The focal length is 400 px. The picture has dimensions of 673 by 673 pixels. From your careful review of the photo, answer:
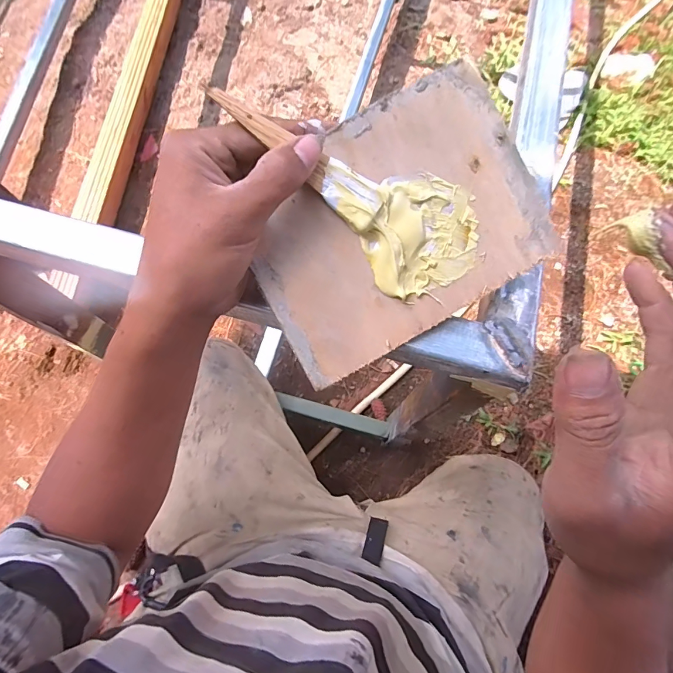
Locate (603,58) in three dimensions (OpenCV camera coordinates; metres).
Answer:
(0.824, -0.856, 1.222)

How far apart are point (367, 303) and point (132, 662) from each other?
24.2 centimetres

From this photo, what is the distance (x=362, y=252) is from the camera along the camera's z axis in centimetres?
24.3

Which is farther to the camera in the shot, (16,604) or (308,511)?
(308,511)

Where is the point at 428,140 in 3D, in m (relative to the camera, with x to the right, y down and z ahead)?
(0.055, -0.117, 0.237)

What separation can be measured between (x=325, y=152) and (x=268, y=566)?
381 mm

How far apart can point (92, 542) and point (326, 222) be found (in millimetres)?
298

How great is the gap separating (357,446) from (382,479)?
82mm

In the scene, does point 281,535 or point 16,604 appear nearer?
point 16,604

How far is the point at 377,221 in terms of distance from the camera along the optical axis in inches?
9.30

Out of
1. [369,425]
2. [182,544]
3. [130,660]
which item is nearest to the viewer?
[130,660]

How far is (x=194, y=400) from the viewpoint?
0.562m

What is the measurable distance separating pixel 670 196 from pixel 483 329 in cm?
114.7

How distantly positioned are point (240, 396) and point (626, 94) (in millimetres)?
1388

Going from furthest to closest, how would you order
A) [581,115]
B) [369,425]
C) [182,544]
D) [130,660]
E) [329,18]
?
1. [329,18]
2. [581,115]
3. [369,425]
4. [182,544]
5. [130,660]

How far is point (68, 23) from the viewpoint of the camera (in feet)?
3.629

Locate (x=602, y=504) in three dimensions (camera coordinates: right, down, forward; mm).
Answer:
(101, 64, 151)

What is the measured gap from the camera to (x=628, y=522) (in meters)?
0.153

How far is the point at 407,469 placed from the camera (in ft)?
2.648

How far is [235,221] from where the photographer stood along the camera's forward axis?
0.203m

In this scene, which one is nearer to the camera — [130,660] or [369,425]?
[130,660]

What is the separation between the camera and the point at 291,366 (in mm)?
874

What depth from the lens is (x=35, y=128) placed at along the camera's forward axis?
102.2 centimetres
